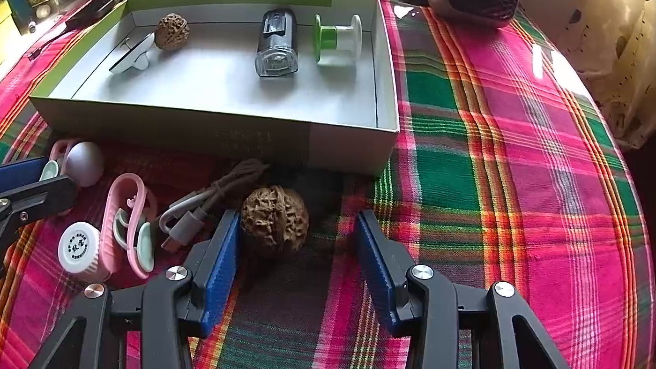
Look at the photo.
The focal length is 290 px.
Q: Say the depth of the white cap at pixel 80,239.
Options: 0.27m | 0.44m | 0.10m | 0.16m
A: 0.10m
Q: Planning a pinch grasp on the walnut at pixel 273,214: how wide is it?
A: 0.03m.
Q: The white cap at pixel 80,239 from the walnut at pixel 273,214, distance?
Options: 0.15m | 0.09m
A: 0.09m
